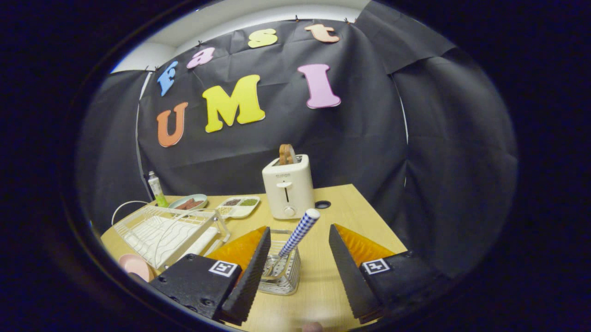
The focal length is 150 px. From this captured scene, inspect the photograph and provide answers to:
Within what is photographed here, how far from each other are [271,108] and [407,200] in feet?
3.016

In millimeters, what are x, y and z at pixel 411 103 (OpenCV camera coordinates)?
(539, -370, 486)

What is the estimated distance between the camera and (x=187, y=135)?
0.651 m

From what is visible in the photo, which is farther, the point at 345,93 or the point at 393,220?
the point at 393,220

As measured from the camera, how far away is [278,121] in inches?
25.93

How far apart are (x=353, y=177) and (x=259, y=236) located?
2.209 feet

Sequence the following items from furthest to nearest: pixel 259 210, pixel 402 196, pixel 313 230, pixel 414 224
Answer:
pixel 402 196, pixel 414 224, pixel 259 210, pixel 313 230

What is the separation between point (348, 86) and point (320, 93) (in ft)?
0.524

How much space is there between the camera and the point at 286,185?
0.353m

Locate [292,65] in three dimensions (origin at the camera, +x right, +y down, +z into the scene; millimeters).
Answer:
(-40, -625, 583)

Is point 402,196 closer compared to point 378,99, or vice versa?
point 378,99

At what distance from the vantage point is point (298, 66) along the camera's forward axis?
1.918 feet

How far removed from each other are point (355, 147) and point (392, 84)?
48.4 centimetres

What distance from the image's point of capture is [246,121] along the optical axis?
2.150ft

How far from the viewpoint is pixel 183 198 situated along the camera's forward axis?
0.570 meters

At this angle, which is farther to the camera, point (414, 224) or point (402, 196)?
point (402, 196)

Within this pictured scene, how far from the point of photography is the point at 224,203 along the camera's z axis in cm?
54.0

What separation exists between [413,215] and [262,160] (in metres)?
0.870

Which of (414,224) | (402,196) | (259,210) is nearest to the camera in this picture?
(259,210)

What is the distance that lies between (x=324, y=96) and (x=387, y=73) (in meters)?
0.426

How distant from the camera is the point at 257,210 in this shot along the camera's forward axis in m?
0.482

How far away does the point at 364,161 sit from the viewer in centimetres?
69.3

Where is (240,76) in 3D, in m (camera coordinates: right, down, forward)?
(-0.319, -0.577, 0.593)
